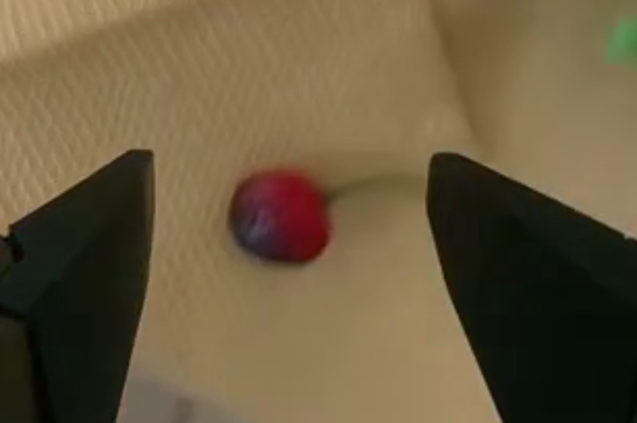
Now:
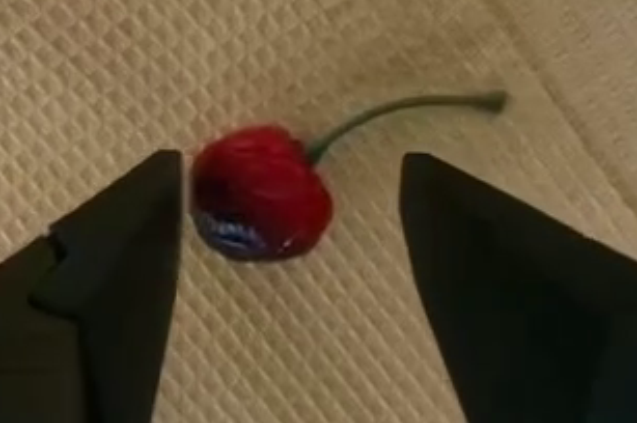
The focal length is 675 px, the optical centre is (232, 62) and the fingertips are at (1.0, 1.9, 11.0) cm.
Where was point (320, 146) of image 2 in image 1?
[334, 193]
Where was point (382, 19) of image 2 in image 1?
[400, 119]
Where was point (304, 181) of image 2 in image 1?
[318, 213]
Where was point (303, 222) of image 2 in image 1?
[312, 239]
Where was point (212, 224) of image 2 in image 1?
[248, 227]
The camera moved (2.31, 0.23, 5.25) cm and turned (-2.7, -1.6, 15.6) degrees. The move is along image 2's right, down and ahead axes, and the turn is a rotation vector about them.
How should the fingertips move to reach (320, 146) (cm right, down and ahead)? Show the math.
Same point in image 1: (334, 193)
Lens distortion: small
With the camera's turn undone = (334, 193) rotated by (2.7, 1.6, -15.6) degrees = (380, 127)
Parallax in x = 380 - 320 = 60 px
Pixels from centre = 380 - 232 = 148 px
Depth = (focal length × move right - pixels from centre × move ahead) / parallax = (675 × 2.31 - 148 × 5.25) / 60 = (1559.25 - 777) / 60 = 782.25 / 60 = 13.0 cm
Right of the camera = (x - centre x) × depth / focal length = (320 - 232) × 13.0 / 675 = 1.7 cm
Down from the camera = (y - centre y) × depth / focal length = (146 - 62) × 13.0 / 675 = 1.6 cm
From the fingertips = (right, down, depth) - fingertips = (1.7, 1.6, 13.0) - (1.0, 1.9, 11.0) = (0.7, -0.3, 2.0) cm
Would closing now pinch that exact spot? no
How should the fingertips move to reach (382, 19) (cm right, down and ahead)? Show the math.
Same point in image 1: (400, 119)
Lens distortion: small
With the camera's turn undone = (400, 119) rotated by (2.7, 1.6, -15.6) degrees = (425, 38)
Parallax in x = 425 - 382 = 43 px
Pixels from centre = 425 - 232 = 193 px
Depth = (focal length × move right - pixels from centre × move ahead) / parallax = (675 × 2.31 - 193 × 5.25) / 43 = (1559.25 - 1013.25) / 43 = 546 / 43 = 12.7 cm
Right of the camera = (x - centre x) × depth / focal length = (382 - 232) × 12.7 / 675 = 2.8 cm
Down from the camera = (y - centre y) × depth / focal length = (19 - 62) × 12.7 / 675 = -0.8 cm
From the fingertips = (right, down, depth) - fingertips = (2.8, -0.8, 12.7) - (1.0, 1.9, 11.0) = (1.8, -2.7, 1.7) cm
Would closing now pinch that exact spot? no
